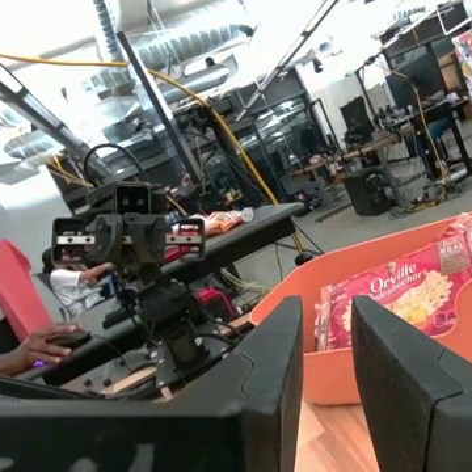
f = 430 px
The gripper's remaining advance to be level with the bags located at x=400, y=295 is 28.6 cm.
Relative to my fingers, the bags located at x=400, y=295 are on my right.
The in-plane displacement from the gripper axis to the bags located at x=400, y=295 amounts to 9.8 cm to the right and 15.0 cm down.
